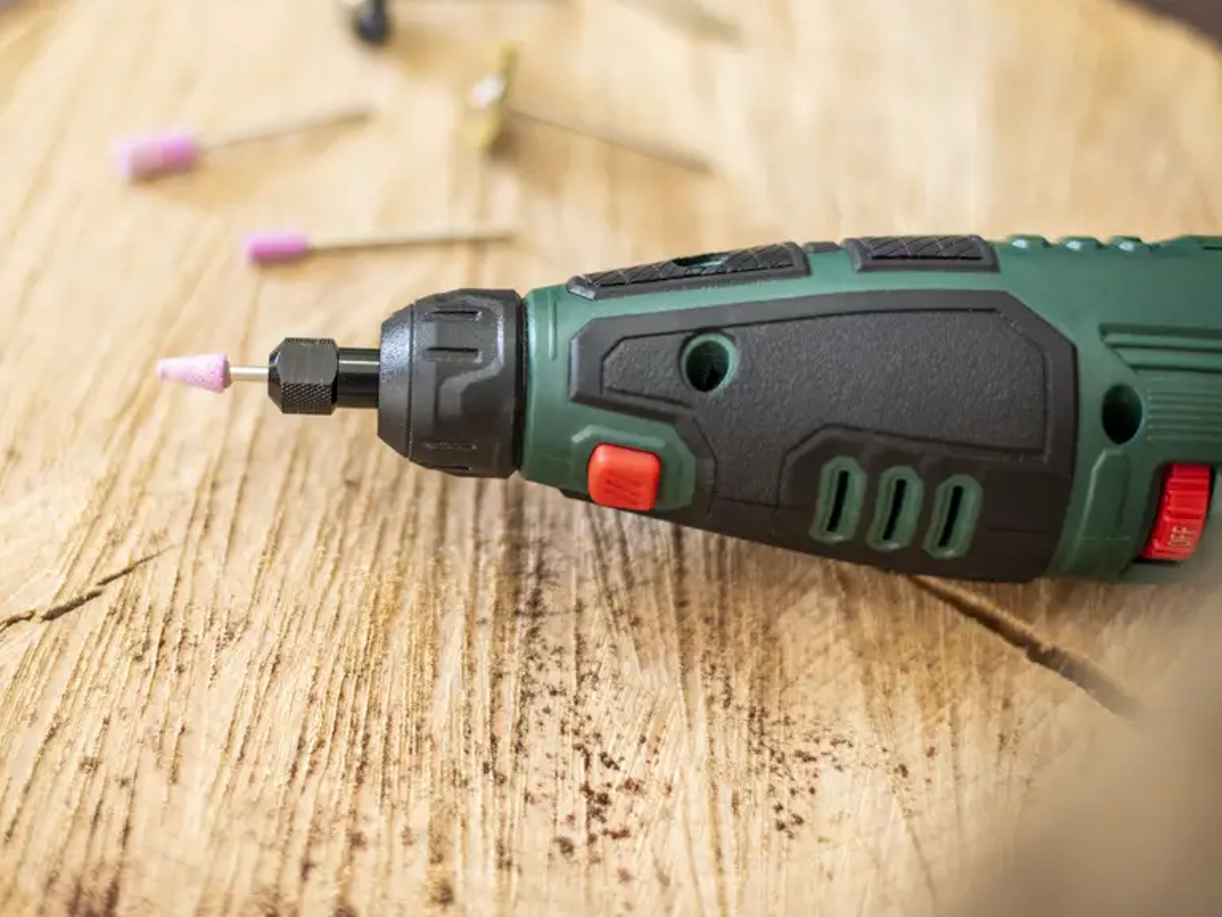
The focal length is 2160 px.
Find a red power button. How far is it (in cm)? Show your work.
Pixel: (1181, 513)
Edges: (1165, 561), (1197, 464)
Apparent size = √((1197 − 1165)² + (561 − 464)²) = 102 px
Actual size ≈ 1.4 cm
Depth = focal length × actual size / apparent size = 2160 × 1.4 / 102 = 29.6 cm
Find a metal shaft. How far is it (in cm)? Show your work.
Pixel: (614, 139)
Edges: (506, 107), (712, 169)
Apparent size = √((712 − 506)² + (169 − 107)²) = 215 px
Actual size ≈ 3.8 cm
Depth = focal length × actual size / apparent size = 2160 × 3.8 / 215 = 38.2 cm
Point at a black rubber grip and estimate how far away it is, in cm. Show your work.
Pixel: (858, 419)
Edges: (572, 366), (1073, 462)
Apparent size = √((1073 − 572)² + (462 − 366)²) = 510 px
Actual size ≈ 7.1 cm
Depth = focal length × actual size / apparent size = 2160 × 7.1 / 510 = 30.1 cm
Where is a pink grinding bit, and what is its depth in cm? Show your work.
Pixel: (355, 241)
Edges: (244, 247), (511, 234)
Apparent size = √((511 − 244)² + (247 − 234)²) = 267 px
Actual size ≈ 4.5 cm
Depth = focal length × actual size / apparent size = 2160 × 4.5 / 267 = 36.4 cm
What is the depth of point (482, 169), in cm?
38.2
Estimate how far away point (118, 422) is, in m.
0.340
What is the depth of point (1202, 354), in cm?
29.9
